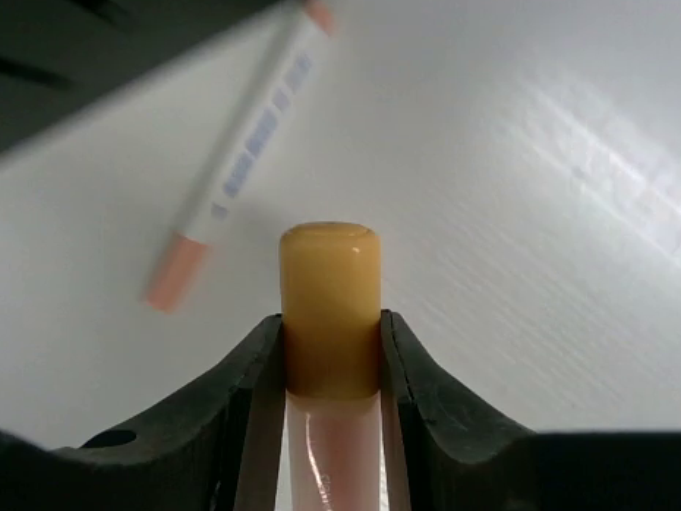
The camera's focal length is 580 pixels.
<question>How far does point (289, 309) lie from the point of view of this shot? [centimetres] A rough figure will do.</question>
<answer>That's 13 centimetres.</answer>
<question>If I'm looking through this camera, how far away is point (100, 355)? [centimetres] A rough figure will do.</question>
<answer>Point (100, 355) sits about 23 centimetres away.</answer>
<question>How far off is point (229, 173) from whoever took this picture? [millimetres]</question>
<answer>About 210 millimetres.</answer>
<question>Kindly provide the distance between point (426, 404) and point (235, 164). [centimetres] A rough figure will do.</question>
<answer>Best guess: 14 centimetres.</answer>
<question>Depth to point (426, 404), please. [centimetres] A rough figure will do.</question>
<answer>9 centimetres.</answer>
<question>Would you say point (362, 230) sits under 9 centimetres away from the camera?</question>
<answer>no</answer>
